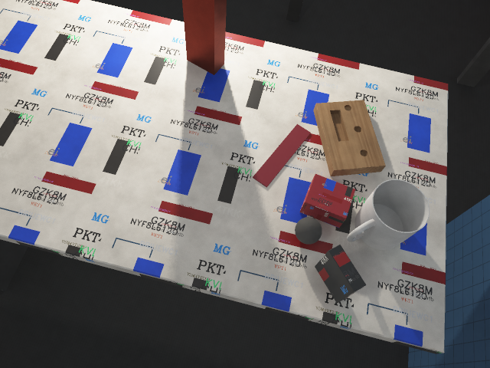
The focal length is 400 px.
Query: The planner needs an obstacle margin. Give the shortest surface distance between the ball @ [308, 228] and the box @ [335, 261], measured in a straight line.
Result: 3.0 cm
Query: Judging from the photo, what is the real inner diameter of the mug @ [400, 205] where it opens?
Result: 8.4 cm
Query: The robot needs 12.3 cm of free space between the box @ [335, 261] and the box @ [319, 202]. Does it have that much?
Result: No
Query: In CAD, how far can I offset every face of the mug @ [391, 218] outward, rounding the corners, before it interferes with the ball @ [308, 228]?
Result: 3.9 cm
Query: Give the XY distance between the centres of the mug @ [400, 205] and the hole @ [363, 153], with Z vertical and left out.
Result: 12.9 cm
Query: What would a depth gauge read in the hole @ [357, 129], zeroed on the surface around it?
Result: 0.8 cm
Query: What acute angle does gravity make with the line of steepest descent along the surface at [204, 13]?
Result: 0°
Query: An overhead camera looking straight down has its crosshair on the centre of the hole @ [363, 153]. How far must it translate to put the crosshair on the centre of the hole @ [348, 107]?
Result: 9.9 cm
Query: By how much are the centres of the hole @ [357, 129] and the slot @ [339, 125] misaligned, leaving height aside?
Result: 3.4 cm
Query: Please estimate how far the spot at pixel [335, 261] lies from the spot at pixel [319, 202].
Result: 11.6 cm
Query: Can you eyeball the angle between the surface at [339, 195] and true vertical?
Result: 90°
